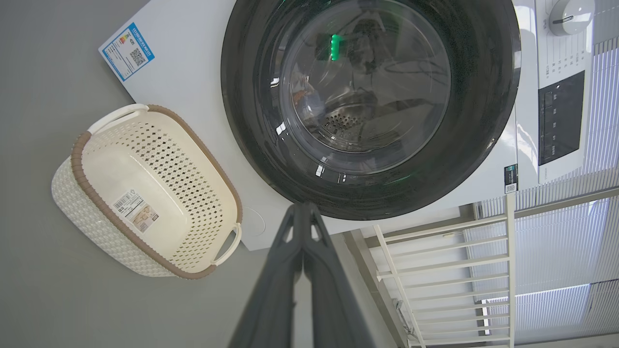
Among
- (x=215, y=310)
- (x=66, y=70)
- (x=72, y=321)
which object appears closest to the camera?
(x=72, y=321)

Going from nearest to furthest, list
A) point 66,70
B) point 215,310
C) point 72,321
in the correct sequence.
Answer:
point 72,321
point 66,70
point 215,310

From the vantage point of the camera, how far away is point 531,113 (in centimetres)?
36.1

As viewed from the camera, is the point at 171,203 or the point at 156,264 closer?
the point at 156,264

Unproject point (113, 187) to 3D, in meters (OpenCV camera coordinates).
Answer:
(-0.362, 0.035, 0.430)

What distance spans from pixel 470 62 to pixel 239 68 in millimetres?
361

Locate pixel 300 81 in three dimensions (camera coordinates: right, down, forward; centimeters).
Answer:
(-1.3, -16.4, 44.2)

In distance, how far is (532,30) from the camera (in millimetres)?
314

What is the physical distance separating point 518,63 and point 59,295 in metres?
0.731

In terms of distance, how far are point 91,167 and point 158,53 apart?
241 millimetres

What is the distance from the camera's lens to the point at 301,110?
0.470 meters

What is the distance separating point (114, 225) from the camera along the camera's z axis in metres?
0.307

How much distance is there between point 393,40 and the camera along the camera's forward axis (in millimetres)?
380

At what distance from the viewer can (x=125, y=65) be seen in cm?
46.2

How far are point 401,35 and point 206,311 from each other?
67.4 centimetres

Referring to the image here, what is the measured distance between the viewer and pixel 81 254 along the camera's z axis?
1.173ft

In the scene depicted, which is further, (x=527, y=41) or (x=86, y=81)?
(x=86, y=81)

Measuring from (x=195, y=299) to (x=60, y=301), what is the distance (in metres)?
0.243

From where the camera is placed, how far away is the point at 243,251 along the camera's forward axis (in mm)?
694

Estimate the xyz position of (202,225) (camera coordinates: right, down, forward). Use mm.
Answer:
(-238, 128, 533)

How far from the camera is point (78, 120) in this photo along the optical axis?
1.339ft

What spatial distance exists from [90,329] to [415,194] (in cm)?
57.1
